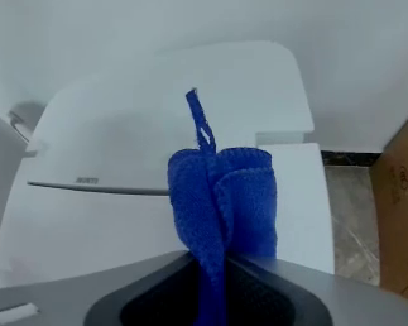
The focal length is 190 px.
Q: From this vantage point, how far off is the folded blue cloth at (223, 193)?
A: 10.5 cm
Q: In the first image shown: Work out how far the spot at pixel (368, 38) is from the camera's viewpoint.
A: 23.2 cm
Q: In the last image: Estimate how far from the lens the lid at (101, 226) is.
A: 16.1 cm
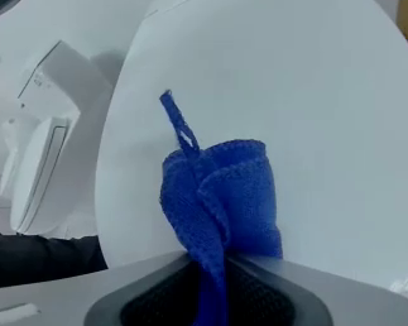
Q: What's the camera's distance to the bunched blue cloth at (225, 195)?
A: 10.0 cm
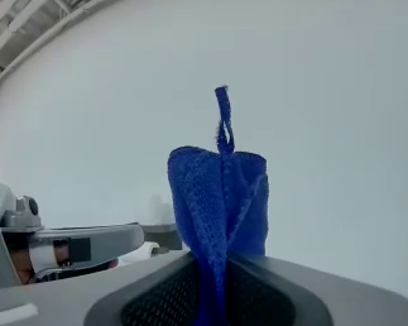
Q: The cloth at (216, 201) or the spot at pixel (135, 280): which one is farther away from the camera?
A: The cloth at (216, 201)
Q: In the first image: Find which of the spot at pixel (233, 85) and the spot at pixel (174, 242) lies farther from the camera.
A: The spot at pixel (233, 85)
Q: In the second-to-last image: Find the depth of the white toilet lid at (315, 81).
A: 13.5 cm
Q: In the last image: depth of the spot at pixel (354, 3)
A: 48.4 cm
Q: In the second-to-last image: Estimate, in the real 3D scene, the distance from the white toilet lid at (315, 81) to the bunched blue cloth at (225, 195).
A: 12.1 cm
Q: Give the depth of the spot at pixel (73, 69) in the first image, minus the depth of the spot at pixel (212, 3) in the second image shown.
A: 18.3 cm
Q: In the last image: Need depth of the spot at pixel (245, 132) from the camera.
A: 58.4 cm
